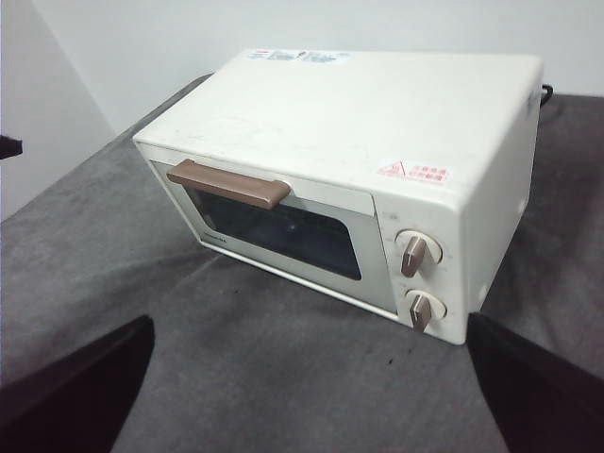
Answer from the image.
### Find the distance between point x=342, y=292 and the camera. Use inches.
The estimated depth of point x=342, y=292 from the camera is 18.2 inches.

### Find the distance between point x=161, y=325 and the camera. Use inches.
The estimated depth of point x=161, y=325 from the camera is 21.1 inches.

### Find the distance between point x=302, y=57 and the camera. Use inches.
The estimated depth of point x=302, y=57 from the camera is 20.1 inches.

